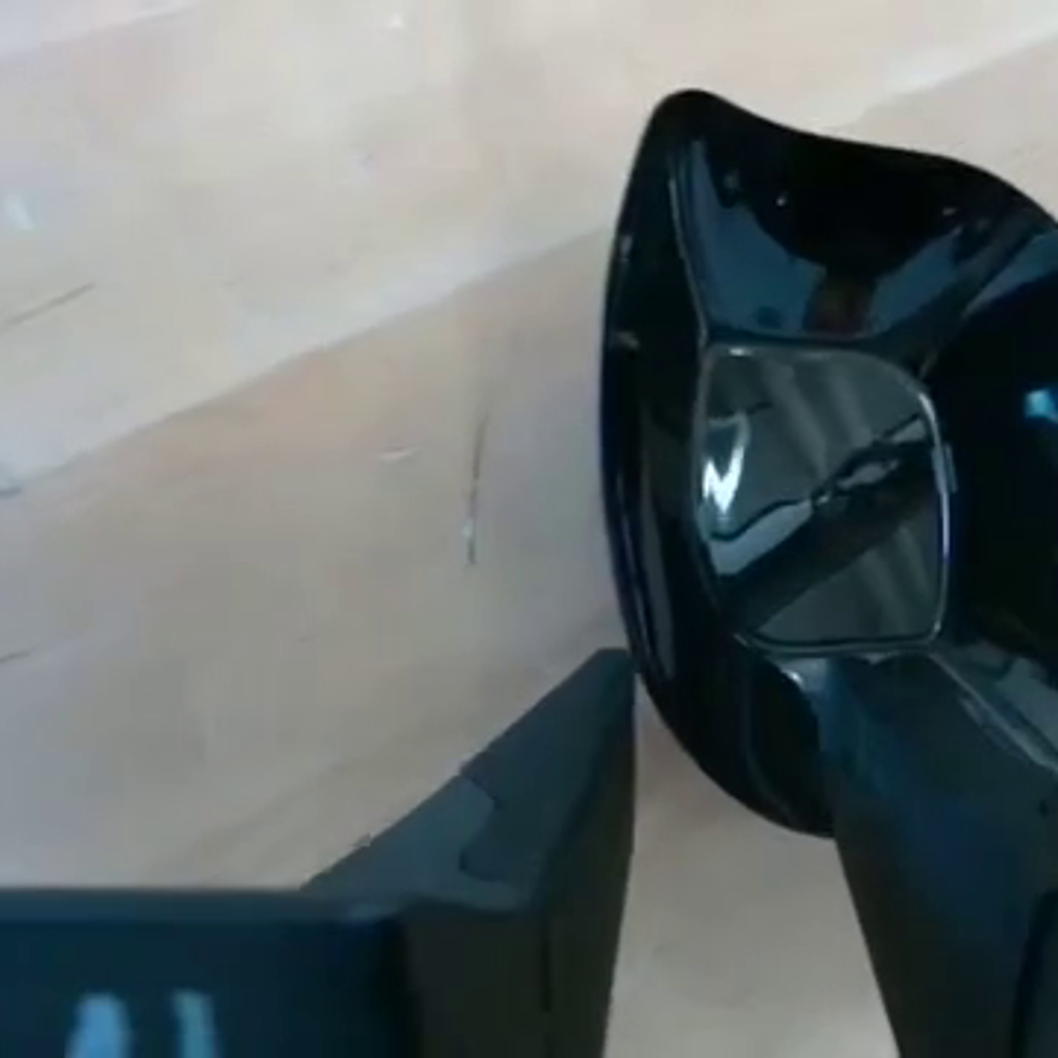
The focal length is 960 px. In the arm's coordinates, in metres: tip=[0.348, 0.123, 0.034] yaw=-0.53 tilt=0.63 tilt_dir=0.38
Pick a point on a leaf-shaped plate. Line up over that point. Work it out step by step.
Leaf-shaped plate: pixel (891, 468)
Where the gripper would land: (746, 702)
Offset right in the picture ≈ 0.013 m
Offset up in the picture ≈ 0.026 m
Picture right, in the arm's axes = (cos(yaw), sin(yaw)) = (cos(-0.53), sin(-0.53)) = (0.863, -0.506)
Picture up, in the arm's axes = (-sin(yaw), cos(yaw)) = (0.506, 0.863)
Move = offset right × picture right + offset up × picture up = 0.013 × (0.863, -0.506) + 0.026 × (0.506, 0.863) = (0.024, 0.016) m
Goal = tip + move = (0.348, 0.123) + (0.024, 0.016) = (0.372, 0.139) m
Distance to move = √(0.024² + 0.016²) = 0.029 m
Already lined up (within 0.02 m)? 0.029 ≥ 0.02, so no
